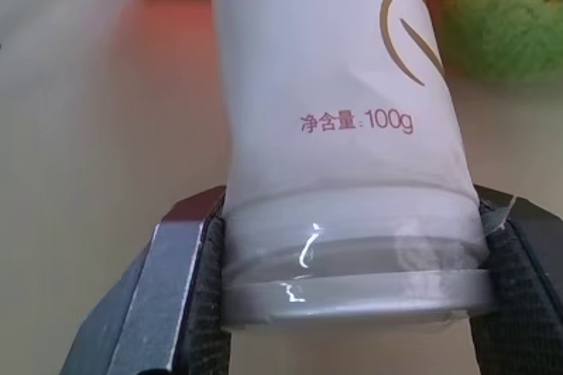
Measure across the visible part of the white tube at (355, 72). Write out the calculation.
True span ≈ 3.7 cm
Endpoints: (225, 80), (440, 67)
Apparent span = √((440 − 225)² + (80 − 67)²) = 215 px
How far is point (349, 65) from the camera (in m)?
0.087
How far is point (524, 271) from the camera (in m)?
0.069
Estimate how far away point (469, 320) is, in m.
0.086
